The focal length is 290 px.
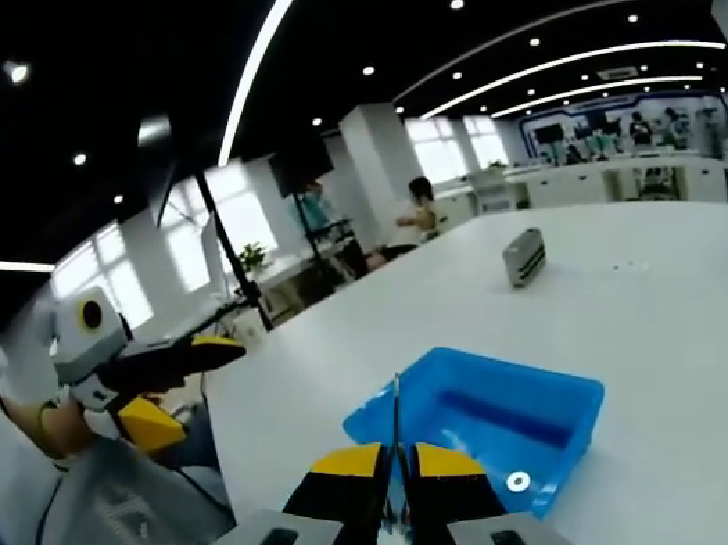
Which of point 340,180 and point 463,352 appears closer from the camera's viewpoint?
point 463,352

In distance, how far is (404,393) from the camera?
244 millimetres

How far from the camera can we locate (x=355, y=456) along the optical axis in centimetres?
8.2

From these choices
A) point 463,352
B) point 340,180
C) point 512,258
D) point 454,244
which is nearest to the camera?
point 463,352

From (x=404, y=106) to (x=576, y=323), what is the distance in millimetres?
5494

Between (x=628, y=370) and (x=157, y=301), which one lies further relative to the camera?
(x=157, y=301)

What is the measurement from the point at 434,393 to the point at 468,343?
0.109m

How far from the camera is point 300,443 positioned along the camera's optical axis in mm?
281

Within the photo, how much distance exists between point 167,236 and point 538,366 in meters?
4.668

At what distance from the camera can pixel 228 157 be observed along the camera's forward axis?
12.799ft

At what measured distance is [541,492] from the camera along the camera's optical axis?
9.3 cm

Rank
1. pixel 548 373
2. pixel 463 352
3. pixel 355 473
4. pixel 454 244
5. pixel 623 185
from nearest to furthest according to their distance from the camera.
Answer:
pixel 355 473, pixel 548 373, pixel 463 352, pixel 454 244, pixel 623 185

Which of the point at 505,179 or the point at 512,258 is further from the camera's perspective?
the point at 505,179

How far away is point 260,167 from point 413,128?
115.45 inches

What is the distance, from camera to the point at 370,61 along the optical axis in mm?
2907

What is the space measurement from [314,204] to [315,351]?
161.9 cm

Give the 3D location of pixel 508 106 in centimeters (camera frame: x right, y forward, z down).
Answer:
(302.3, 515.8, -380.2)

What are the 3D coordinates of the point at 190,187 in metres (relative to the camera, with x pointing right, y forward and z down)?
(-2.678, 3.823, -1.354)

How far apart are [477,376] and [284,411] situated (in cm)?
26.2

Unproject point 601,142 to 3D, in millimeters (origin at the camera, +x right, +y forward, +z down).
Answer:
(3893, 3403, -2401)

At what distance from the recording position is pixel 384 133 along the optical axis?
3980mm

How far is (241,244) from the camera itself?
4.203 meters

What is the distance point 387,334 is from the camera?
46.0 centimetres
